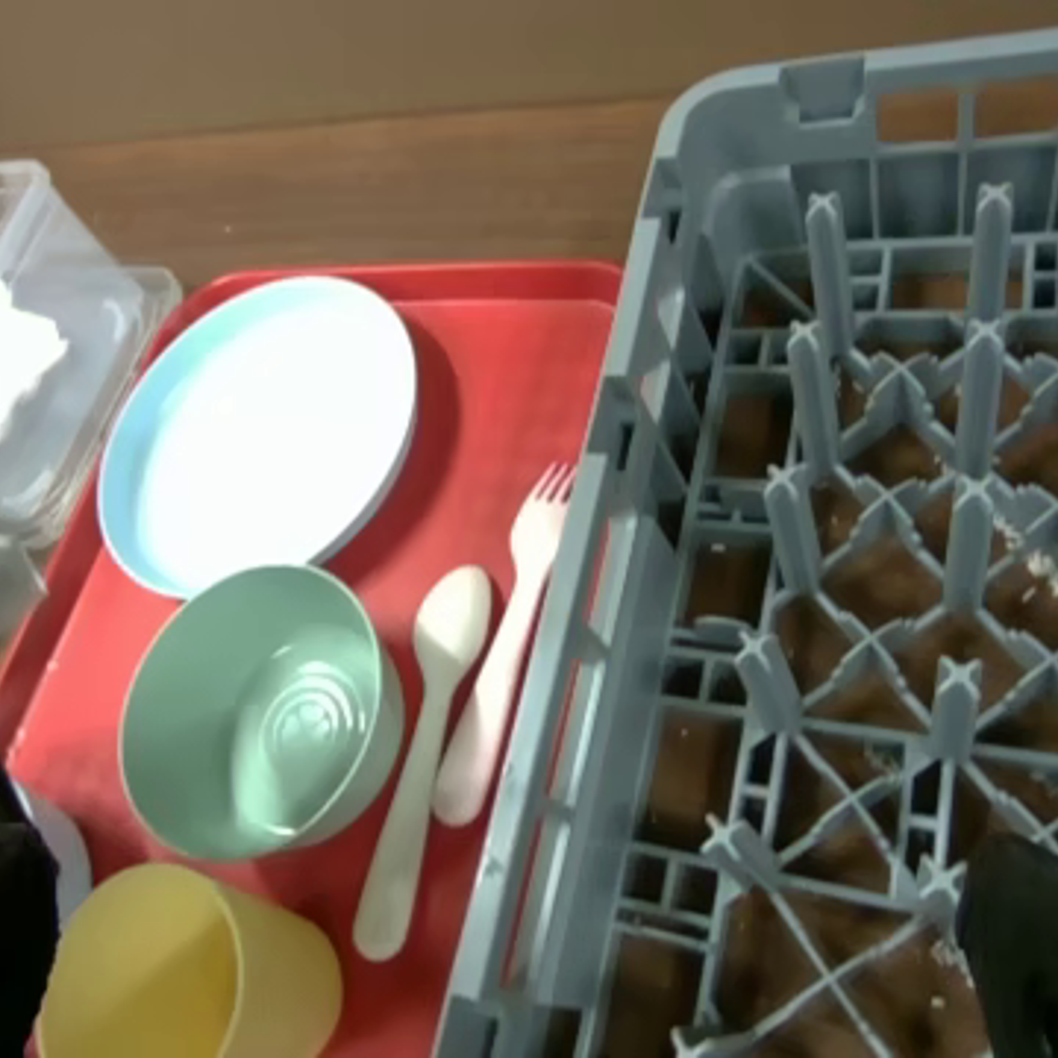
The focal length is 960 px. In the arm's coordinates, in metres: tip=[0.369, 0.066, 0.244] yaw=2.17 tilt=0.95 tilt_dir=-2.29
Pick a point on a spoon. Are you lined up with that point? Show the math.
Spoon: at (454, 612)
Spot straight below the gripper: (765, 979)
Error right in the picture ≈ -0.111 m
Error up in the picture ≈ 0.140 m
Picture right, in the arm's axes = (cos(yaw), sin(yaw)) = (cos(2.17), sin(2.17)) = (-0.564, 0.826)
Picture up, in the arm's axes = (-sin(yaw), cos(yaw)) = (-0.826, -0.564)
Move = error right × picture right + error up × picture up = -0.111 × (-0.564, 0.826) + 0.140 × (-0.826, -0.564) = (-0.053, -0.171) m
New position = tip + move = (0.369, 0.066) + (-0.053, -0.171) = (0.316, -0.105) m
Length of the move = √((-0.053)² + (-0.171)²) = 0.179 m
Lined up (within 0.02 m)? 0.179 ≥ 0.02, so no
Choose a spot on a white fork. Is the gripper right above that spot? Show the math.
White fork: at (468, 768)
Spot straight below the gripper: (765, 979)
Error right in the picture ≈ -0.105 m
Error up in the picture ≈ 0.075 m
Picture right, in the arm's axes = (cos(yaw), sin(yaw)) = (cos(2.17), sin(2.17)) = (-0.564, 0.826)
Picture up, in the arm's axes = (-sin(yaw), cos(yaw)) = (-0.826, -0.564)
Move = error right × picture right + error up × picture up = -0.105 × (-0.564, 0.826) + 0.075 × (-0.826, -0.564) = (-0.003, -0.129) m
New position = tip + move = (0.369, 0.066) + (-0.003, -0.129) = (0.366, -0.063) m
Length of the move = √((-0.003)² + (-0.129)²) = 0.129 m
Lined up (within 0.02 m)? 0.129 ≥ 0.02, so no
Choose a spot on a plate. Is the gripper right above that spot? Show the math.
Plate: at (260, 442)
Spot straight below the gripper: (765, 979)
Error right in the picture ≈ -0.227 m
Error up in the picture ≈ 0.252 m
Picture right, in the arm's axes = (cos(yaw), sin(yaw)) = (cos(2.17), sin(2.17)) = (-0.564, 0.826)
Picture up, in the arm's axes = (-sin(yaw), cos(yaw)) = (-0.826, -0.564)
Move = error right × picture right + error up × picture up = -0.227 × (-0.564, 0.826) + 0.252 × (-0.826, -0.564) = (-0.080, -0.330) m
New position = tip + move = (0.369, 0.066) + (-0.080, -0.330) = (0.289, -0.264) m
Length of the move = √((-0.080)² + (-0.330)²) = 0.340 m
Lined up (within 0.02 m)? 0.340 ≥ 0.02, so no
